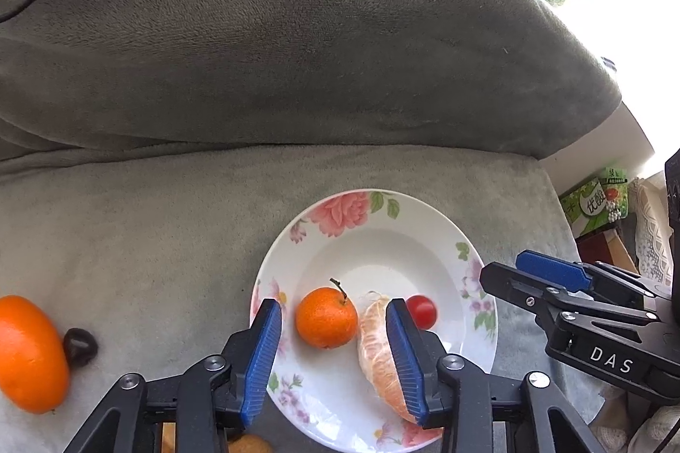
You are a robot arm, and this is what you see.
Input: Can you estimate how wide the small mandarin actually is (millimeters)? Leave out the unit.
Output: 36
Input: Which has the lower depth value, the small mandarin or the white flowered plate?
Output: small mandarin
Input: Which is closer to the camera if you compare the brown longan and the red cherry tomato?
Output: brown longan
Input: Estimate the camera's range to the peeled citrus segment. I need it in millimeters. Leave out the unit.
Output: 166
